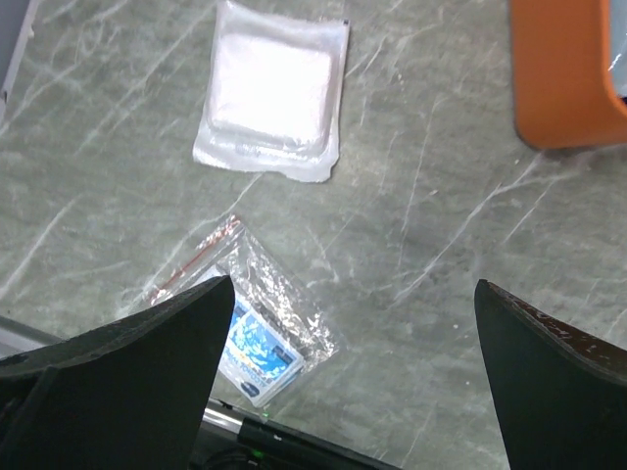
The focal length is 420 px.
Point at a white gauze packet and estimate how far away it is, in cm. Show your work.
Pixel: (268, 127)
Endpoints: (209, 81), (339, 103)
Size in pixels = √((339 - 209)² + (103 - 81)²) = 132 px
Real size ≈ 8.6 cm
Depth = focal length × real size / size in pixels = 420 × 8.6 / 132 = 27.4 cm
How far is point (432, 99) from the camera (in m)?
0.295
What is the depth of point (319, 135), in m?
0.283
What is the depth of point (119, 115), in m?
0.295
